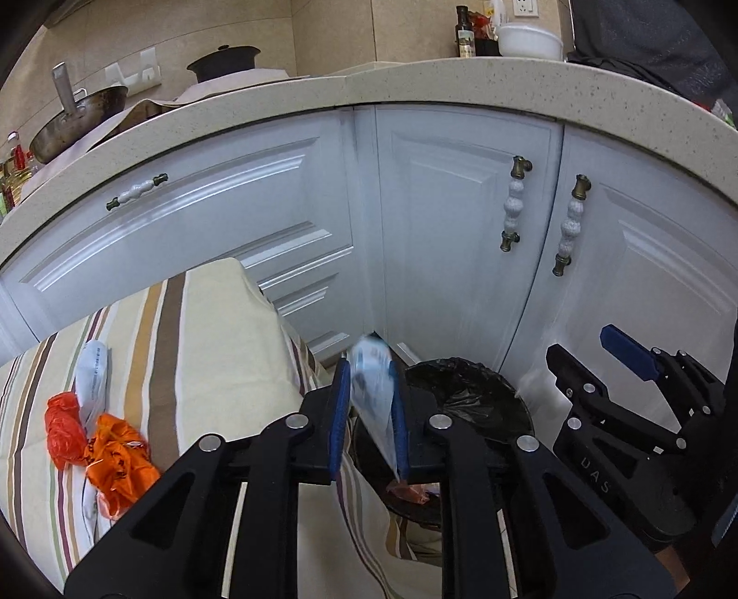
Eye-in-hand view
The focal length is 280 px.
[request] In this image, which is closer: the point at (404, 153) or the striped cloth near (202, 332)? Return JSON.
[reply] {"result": "striped cloth near (202, 332)"}
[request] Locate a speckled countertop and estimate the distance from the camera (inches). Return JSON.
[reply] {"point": [415, 87], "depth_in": 12.1}
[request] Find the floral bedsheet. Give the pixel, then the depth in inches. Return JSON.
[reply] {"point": null, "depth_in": null}
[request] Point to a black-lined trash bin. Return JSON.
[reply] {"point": [479, 396]}
